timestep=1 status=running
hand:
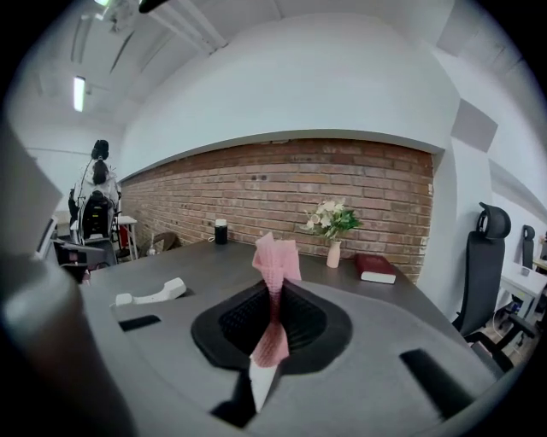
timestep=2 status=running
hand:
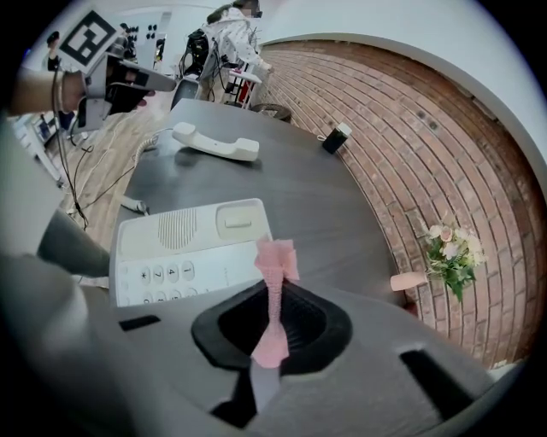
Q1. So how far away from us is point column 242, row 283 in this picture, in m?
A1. Seen from the camera, point column 242, row 283 lies at a depth of 0.121 m.

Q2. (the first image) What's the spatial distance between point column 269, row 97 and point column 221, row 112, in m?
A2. The 3D distance between point column 269, row 97 and point column 221, row 112 comes to 0.356 m.

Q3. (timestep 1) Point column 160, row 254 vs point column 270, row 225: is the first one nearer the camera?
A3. yes

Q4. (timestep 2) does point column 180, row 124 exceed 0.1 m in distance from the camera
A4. yes

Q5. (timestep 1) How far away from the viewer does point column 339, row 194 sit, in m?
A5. The z-distance from the camera to point column 339, row 194 is 0.657 m.

